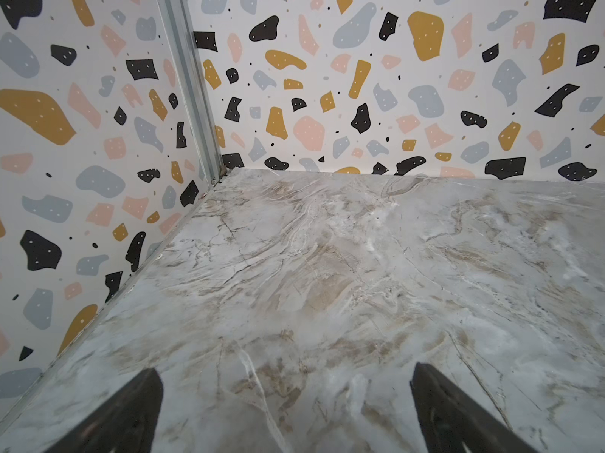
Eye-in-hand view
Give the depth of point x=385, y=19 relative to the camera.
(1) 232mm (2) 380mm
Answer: 2
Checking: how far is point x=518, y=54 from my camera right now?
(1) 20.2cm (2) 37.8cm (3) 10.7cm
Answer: 2
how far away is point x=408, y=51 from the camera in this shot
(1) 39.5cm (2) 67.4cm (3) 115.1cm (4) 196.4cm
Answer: 1
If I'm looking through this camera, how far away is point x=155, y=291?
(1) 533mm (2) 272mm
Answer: 2
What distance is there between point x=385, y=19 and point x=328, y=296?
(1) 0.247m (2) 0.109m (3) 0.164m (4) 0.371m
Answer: 4
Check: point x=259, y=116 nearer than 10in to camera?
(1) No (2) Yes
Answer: 1
